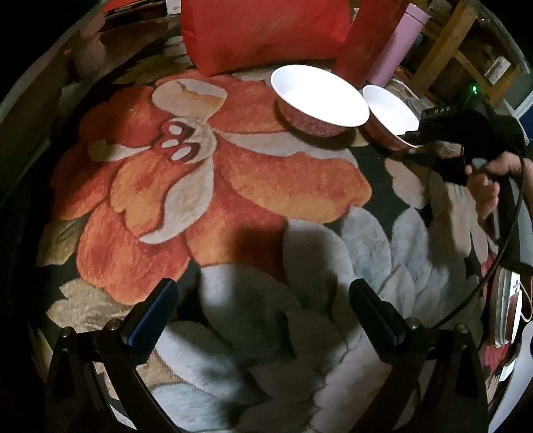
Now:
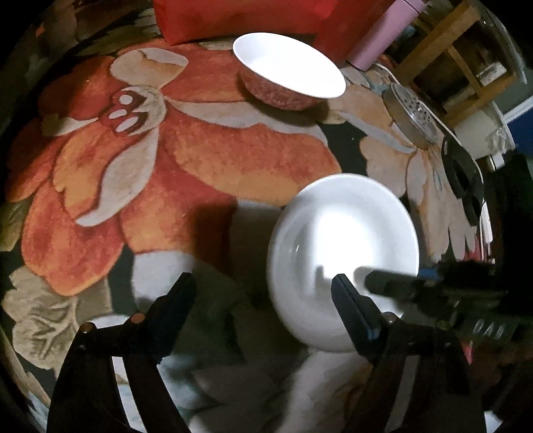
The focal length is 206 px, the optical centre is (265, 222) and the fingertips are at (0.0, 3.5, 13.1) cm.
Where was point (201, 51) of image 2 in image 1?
[236, 83]
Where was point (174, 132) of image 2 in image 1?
[226, 161]
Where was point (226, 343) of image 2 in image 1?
[280, 342]
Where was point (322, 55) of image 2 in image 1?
[347, 84]
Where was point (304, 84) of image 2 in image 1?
[337, 114]
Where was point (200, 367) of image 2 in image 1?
[254, 364]
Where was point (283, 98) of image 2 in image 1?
[323, 129]
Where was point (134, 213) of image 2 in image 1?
[198, 232]
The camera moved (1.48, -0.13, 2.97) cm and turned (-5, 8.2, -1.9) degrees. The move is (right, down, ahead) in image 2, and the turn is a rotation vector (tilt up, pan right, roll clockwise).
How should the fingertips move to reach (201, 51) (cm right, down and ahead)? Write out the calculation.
Same point in image 1: (236, 83)
Lens distortion: too large to triangulate
Estimated depth ≈ 18.3 cm
Right of the camera ≈ -8.1 cm
Down from the camera ≈ -21.4 cm
Offset = (right, down, depth) - fingertips = (-8.1, -21.4, 18.3) - (0.0, 3.5, 13.1) = (-8.1, -24.9, 5.2) cm
Would the fingertips close on that exact spot? no
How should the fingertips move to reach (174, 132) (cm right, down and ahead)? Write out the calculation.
Same point in image 1: (226, 161)
Lens distortion: too large to triangulate
Estimated depth ≈ 14.8 cm
Right of the camera ≈ -7.7 cm
Down from the camera ≈ -7.5 cm
Offset = (right, down, depth) - fingertips = (-7.7, -7.5, 14.8) - (0.0, 3.5, 13.1) = (-7.7, -11.0, 1.7) cm
Would the fingertips close on that exact spot? no
